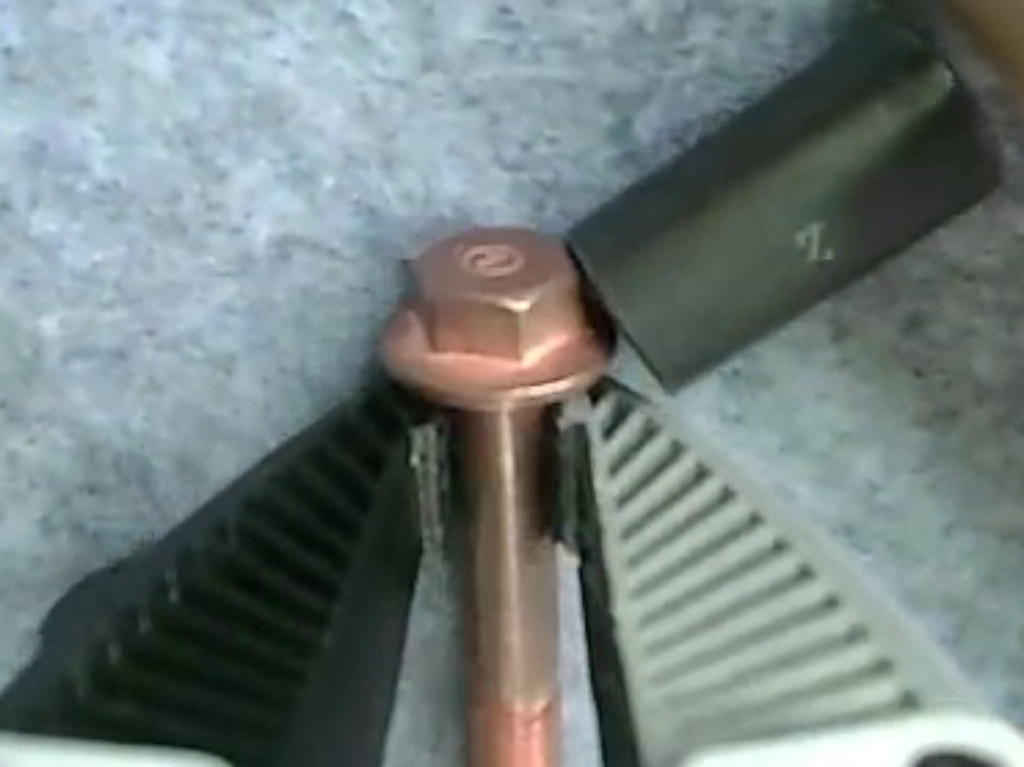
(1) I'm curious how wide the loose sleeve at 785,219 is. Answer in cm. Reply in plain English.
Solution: The estimated width of the loose sleeve at 785,219 is 1.7cm.
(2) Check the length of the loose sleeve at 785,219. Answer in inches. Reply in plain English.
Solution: The real-world length of the loose sleeve at 785,219 comes to approximately 1.4in.
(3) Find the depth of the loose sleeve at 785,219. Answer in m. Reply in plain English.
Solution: The distance from the camera to the loose sleeve at 785,219 is 0.105m.
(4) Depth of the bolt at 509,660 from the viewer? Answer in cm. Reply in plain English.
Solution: The bolt at 509,660 appears at a camera distance of 11.8cm.
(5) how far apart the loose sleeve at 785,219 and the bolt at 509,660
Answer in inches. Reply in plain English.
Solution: The distance separating the loose sleeve at 785,219 and the bolt at 509,660 is roughly 1.9in.
